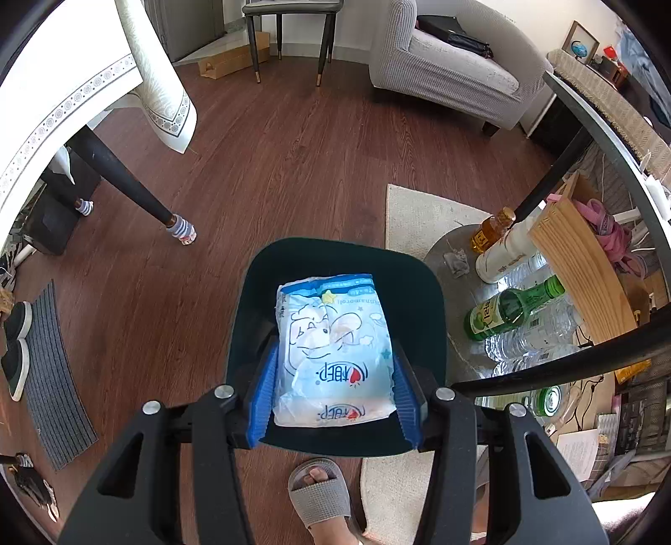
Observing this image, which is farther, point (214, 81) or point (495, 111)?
point (214, 81)

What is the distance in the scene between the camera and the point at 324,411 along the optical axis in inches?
3.71

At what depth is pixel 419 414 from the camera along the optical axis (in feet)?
0.229

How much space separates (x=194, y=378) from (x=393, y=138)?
953 mm

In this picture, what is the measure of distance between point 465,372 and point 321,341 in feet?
1.284

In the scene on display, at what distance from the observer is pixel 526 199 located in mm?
377

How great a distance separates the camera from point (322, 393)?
3.79 inches

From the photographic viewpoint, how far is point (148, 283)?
527mm

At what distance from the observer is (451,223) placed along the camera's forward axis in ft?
2.234

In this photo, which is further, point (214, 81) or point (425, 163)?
point (214, 81)

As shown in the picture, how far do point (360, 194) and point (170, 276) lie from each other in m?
0.545

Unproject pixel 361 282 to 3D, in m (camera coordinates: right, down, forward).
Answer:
(0.015, 0.003, 0.134)

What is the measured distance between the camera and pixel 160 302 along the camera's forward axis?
514mm

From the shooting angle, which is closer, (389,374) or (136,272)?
(389,374)

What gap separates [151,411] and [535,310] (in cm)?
43.4

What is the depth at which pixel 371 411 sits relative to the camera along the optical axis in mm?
99

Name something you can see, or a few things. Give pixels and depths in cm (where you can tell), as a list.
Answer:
- wooden shelf (583,264)
- open dark bin (424,294): 30.5 cm

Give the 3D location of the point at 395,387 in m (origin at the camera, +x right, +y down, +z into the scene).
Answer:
(0.026, 0.046, 0.100)
